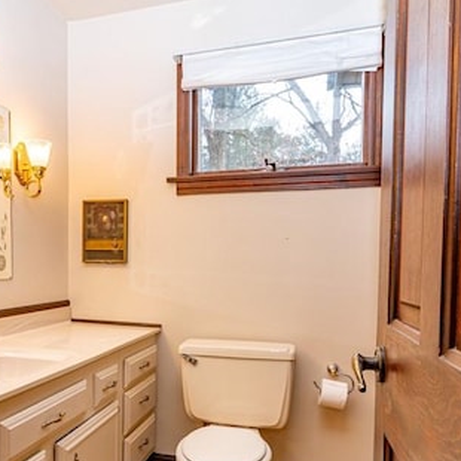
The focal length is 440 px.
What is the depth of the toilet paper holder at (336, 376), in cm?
208.2
